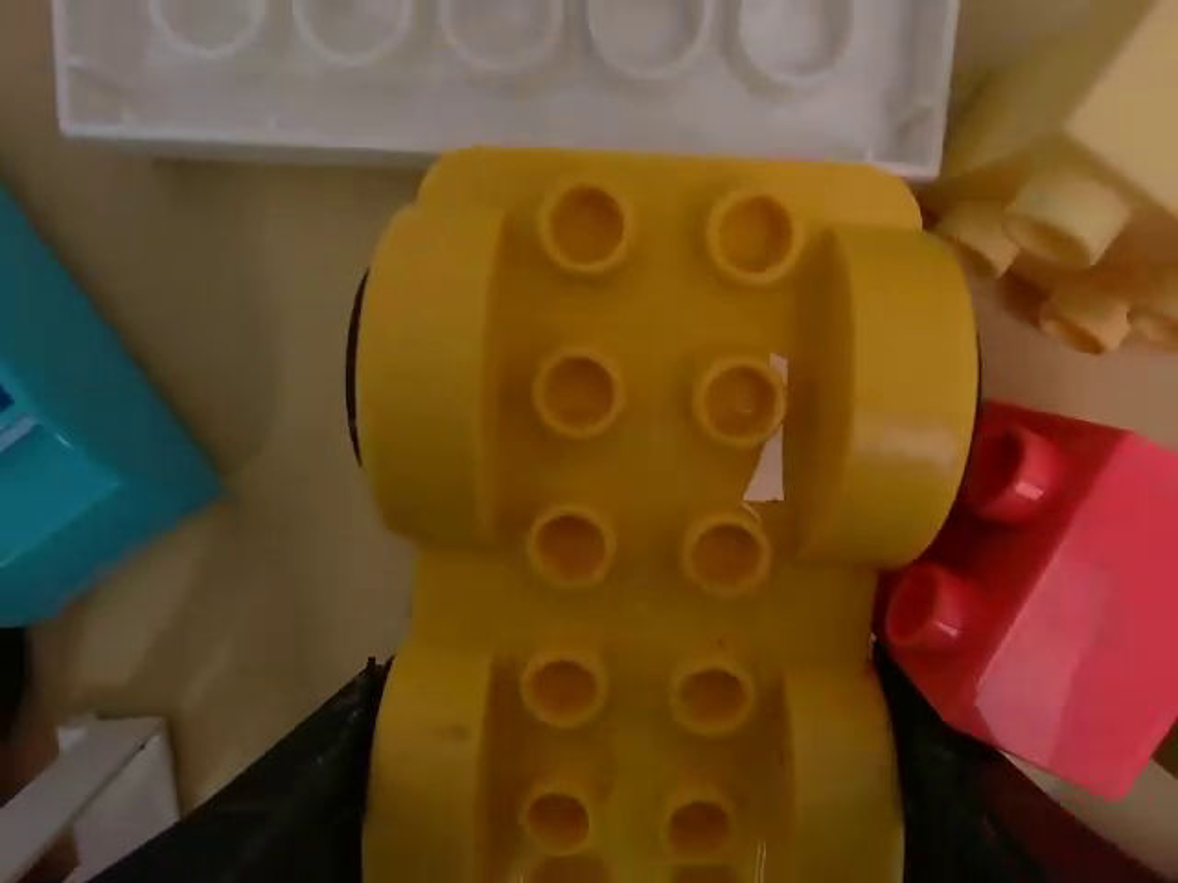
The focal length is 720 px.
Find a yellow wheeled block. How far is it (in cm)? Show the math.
Pixel: (654, 462)
Opposite edges: (381, 516), (947, 516)
Size in the image = 947 - 381 = 566 px
Real size ≈ 5.3 cm
Distance from the camera = focal length × real size / size in the image = 720 × 5.3 / 566 = 6.7 cm
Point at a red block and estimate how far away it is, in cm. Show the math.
Pixel: (1059, 628)
Opposite edges: (986, 741), (1130, 433)
Size in the image = √((1130 - 986)² + (741 - 433)²) = 340 px
Real size ≈ 3.4 cm
Distance from the camera = focal length × real size / size in the image = 720 × 3.4 / 340 = 7.2 cm
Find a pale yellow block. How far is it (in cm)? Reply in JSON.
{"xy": [1086, 129], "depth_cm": 6.4}
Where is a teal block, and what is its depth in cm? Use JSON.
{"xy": [92, 444], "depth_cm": 7.6}
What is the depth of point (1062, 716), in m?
0.071
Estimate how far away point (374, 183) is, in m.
0.094
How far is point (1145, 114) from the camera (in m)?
0.063
